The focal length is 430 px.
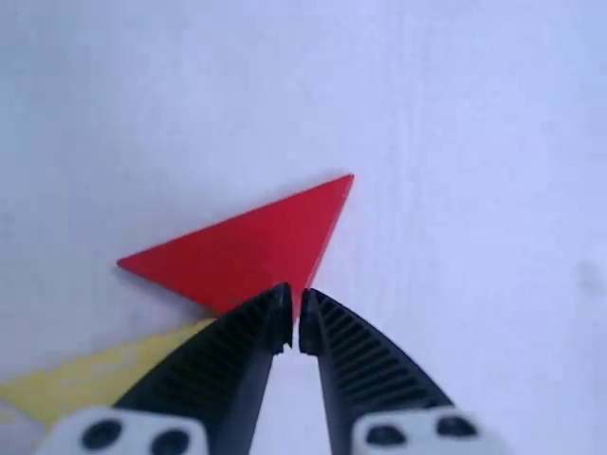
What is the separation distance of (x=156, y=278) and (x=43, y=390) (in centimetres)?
5.6

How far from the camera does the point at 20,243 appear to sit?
0.163 meters

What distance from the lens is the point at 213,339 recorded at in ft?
0.329

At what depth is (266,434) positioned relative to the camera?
6.49 inches

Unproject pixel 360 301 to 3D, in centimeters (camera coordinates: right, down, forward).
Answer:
(2.0, 3.2, 18.3)

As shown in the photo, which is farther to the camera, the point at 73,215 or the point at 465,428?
the point at 73,215

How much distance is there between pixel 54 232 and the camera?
0.166m

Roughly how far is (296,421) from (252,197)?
9.1 centimetres

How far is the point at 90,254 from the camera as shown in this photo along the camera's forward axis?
167 mm

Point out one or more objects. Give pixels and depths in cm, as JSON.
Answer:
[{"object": "red triangle", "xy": [248, 250], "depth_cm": 17.2}, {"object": "yellow triangle", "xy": [86, 380], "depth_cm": 15.8}]

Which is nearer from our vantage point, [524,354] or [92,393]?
[92,393]

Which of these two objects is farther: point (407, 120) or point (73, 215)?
point (407, 120)

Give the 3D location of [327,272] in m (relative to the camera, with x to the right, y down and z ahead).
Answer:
(0.006, 0.019, 0.183)

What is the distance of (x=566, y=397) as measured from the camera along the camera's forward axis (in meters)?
0.198

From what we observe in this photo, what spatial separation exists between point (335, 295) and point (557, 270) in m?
0.109

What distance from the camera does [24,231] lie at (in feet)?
0.540

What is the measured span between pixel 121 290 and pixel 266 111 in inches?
3.73

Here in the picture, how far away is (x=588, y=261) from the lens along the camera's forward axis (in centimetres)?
20.7
